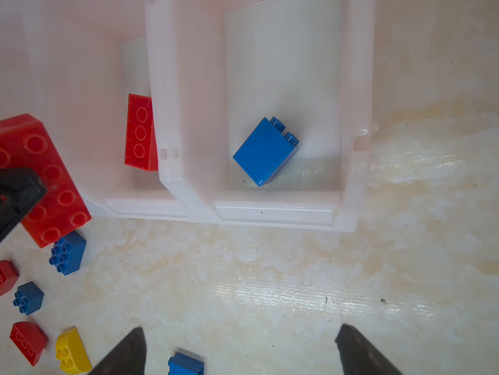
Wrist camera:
> Compute the distance along the gripper's forward axis from the finger tips to the blue brick at [268, 148].
4.6 inches or so.
> How far do the arm's fingertips sit from the yellow brick at [71, 353]?
I estimate 15.1 inches.
> What left-right shift would put the TCP in line with the blue brick at [268, 148]?
It's 0.9 inches right.
> In the wrist image, what vertical offset does the blue brick at [268, 148] have from the end effector's pointing axis?
Offset is 1.6 inches up.
